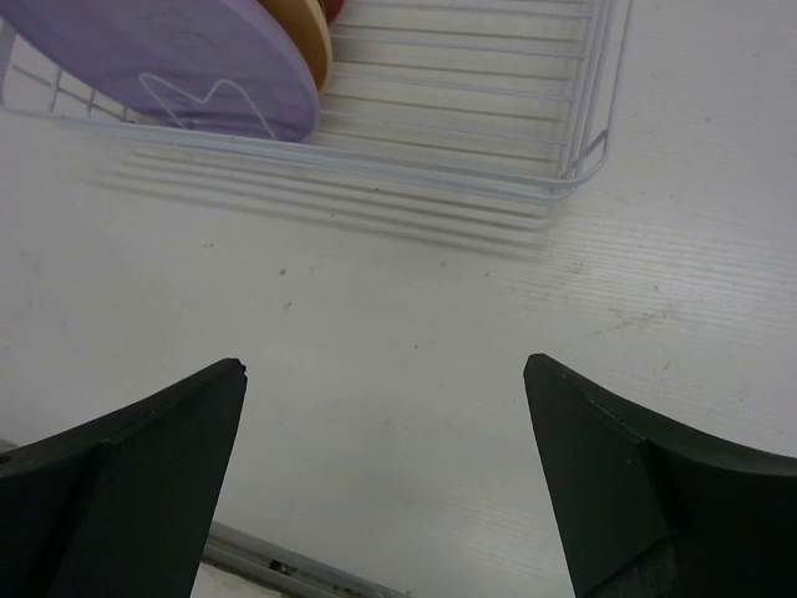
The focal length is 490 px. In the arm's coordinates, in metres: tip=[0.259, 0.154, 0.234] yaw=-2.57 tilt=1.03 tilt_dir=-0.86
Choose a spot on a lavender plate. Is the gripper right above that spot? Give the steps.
Lavender plate: pixel (174, 56)
Where the gripper would land: (463, 368)
Gap right in the picture ≈ -0.155 m
Gap up in the picture ≈ 0.190 m
Picture right, in the arm's axes = (cos(yaw), sin(yaw)) = (cos(-2.57), sin(-2.57)) = (-0.841, -0.541)
Picture up, in the arm's axes = (-sin(yaw), cos(yaw)) = (0.541, -0.841)
Move = gap right × picture right + gap up × picture up = -0.155 × (-0.841, -0.541) + 0.190 × (0.541, -0.841) = (0.233, -0.076) m
Goal = tip + move = (0.259, 0.154) + (0.233, -0.076) = (0.492, 0.078) m
Distance to move = √(0.233² + (-0.076)²) = 0.245 m
Lined up (within 0.02 m)? 0.245 ≥ 0.02, so no
